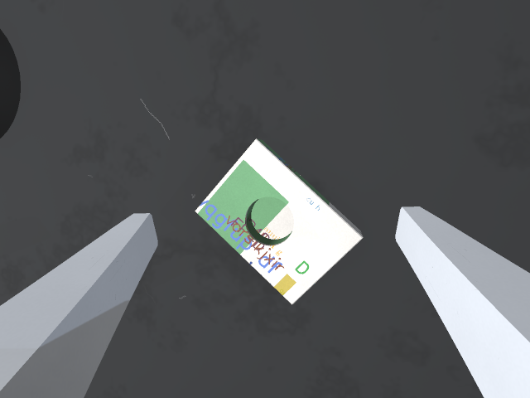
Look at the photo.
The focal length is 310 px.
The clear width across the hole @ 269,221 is 26 mm.
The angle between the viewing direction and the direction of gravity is 14°.
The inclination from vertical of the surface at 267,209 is 90°.
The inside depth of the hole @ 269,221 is 13 mm.
